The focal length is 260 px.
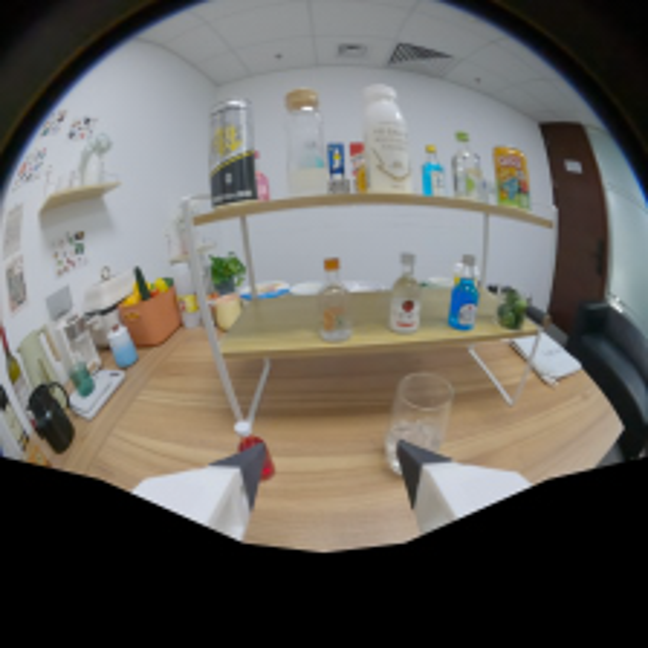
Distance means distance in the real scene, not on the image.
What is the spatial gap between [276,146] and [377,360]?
194.3 cm

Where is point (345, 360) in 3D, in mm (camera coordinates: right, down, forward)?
(47, 75, 549)

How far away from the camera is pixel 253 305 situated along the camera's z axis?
44.6 cm

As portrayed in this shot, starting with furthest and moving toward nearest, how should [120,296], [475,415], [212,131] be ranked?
[120,296] > [475,415] > [212,131]

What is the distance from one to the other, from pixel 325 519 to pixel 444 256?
2.249 m

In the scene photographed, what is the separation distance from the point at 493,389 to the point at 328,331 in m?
0.363

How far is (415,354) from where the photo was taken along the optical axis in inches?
21.57

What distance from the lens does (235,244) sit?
6.502 feet

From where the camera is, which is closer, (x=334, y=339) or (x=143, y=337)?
(x=334, y=339)

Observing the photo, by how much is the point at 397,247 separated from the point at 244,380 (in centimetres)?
186.3

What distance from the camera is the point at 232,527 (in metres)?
0.070

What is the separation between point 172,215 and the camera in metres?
1.217

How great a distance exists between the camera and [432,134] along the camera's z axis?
1.539m

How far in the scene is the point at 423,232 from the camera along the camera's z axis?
1.939 metres

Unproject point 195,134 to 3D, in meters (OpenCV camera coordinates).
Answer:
(-0.960, -1.427, 1.262)

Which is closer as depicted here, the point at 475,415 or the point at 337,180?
the point at 475,415

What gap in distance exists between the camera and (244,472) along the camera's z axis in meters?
0.094
